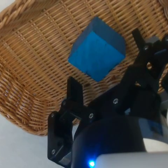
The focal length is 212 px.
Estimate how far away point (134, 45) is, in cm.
28.7
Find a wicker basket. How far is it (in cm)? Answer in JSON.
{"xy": [8, 70], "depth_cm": 33.9}
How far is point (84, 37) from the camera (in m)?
0.25
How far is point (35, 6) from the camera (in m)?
0.24
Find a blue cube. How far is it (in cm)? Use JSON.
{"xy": [97, 53], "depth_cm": 24.1}
